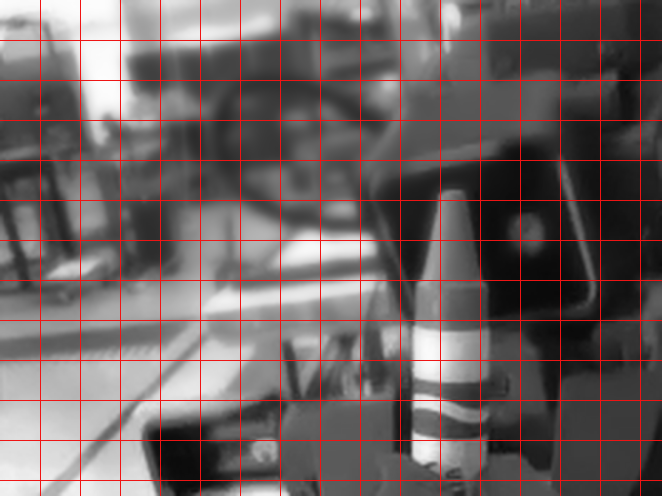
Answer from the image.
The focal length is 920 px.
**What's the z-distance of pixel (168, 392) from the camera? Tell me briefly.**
Roughly 3.89 m from the viewpoint.

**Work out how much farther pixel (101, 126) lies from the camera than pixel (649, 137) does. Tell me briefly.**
Looks like 5.49 m.

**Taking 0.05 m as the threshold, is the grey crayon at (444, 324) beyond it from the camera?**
Yes.

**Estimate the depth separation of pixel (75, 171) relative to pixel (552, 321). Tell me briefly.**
Close to 5.70 m.

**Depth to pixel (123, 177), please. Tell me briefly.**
5.79 m from the camera.

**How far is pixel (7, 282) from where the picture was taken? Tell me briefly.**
Close to 6.08 m.

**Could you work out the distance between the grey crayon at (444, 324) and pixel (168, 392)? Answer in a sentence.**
It's about 3.90 m.

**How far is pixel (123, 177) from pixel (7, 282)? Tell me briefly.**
Around 1.10 m, point to point.

